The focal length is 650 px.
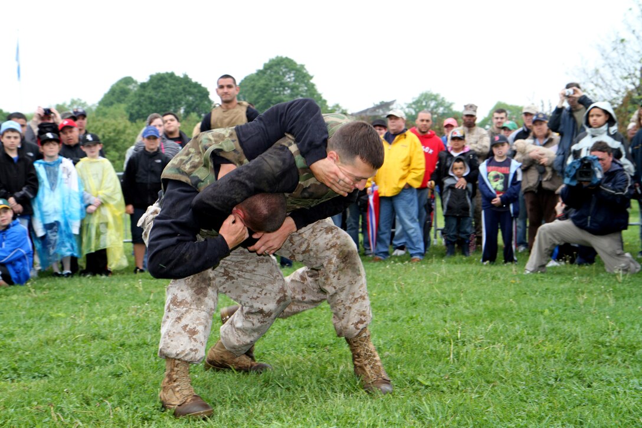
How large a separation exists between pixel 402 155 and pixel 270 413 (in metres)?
7.59

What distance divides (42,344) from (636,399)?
14.8ft

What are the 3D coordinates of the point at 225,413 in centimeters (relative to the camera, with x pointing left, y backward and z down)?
(56, -382, 118)

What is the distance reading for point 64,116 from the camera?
1155 centimetres

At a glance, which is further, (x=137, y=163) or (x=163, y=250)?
(x=137, y=163)

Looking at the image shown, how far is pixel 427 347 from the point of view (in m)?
5.09

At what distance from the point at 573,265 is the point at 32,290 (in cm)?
755

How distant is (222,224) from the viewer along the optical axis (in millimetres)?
3646

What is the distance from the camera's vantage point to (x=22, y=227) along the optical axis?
30.6 feet

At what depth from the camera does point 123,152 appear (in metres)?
38.5

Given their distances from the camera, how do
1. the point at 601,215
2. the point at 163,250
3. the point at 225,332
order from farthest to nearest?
the point at 601,215 → the point at 225,332 → the point at 163,250

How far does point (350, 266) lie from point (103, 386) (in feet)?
6.00

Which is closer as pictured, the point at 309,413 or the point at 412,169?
the point at 309,413

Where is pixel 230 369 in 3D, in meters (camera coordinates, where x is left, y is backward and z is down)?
(0.67, -4.78, 1.15)

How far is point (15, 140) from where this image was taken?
970 cm

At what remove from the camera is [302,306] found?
466cm

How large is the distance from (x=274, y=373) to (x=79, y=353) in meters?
1.70

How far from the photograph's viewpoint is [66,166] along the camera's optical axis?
1004cm

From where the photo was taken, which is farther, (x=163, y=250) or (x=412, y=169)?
(x=412, y=169)

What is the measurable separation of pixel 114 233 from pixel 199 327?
269 inches

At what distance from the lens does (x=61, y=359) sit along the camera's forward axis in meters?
5.03

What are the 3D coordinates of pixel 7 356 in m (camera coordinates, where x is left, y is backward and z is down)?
(2.48, -5.13, 1.13)

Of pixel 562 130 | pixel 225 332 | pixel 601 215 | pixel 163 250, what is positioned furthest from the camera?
pixel 562 130
